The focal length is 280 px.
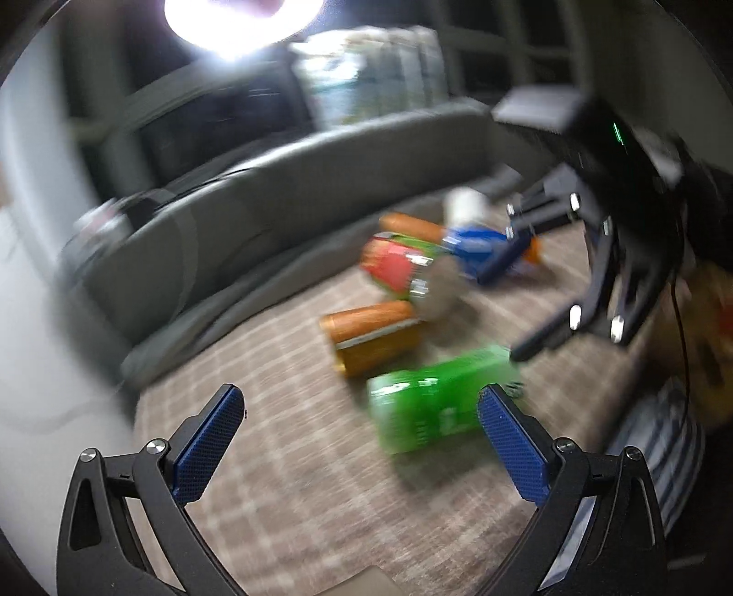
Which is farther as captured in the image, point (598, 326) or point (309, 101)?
point (309, 101)

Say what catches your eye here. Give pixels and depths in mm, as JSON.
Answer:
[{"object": "green cup", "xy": [440, 399], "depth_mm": 184}]

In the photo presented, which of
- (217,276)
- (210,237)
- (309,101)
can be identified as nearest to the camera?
(210,237)

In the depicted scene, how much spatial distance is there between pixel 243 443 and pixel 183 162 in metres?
1.075

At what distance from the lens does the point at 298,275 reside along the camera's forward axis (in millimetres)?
405

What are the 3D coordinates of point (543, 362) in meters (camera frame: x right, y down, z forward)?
(0.181, 0.057, 0.235)

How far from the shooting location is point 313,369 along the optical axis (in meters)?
0.305

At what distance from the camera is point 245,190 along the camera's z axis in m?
0.345

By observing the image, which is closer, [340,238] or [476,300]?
[476,300]

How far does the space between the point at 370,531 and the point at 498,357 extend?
168 millimetres

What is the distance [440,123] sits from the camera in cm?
42.6

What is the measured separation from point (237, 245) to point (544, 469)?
419mm

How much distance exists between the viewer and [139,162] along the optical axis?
0.709 metres

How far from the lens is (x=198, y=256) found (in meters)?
0.356

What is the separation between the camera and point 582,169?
125mm

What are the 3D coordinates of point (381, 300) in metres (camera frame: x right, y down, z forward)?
(0.026, -0.006, 0.364)

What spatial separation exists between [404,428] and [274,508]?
0.460ft

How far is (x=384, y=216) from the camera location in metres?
0.441
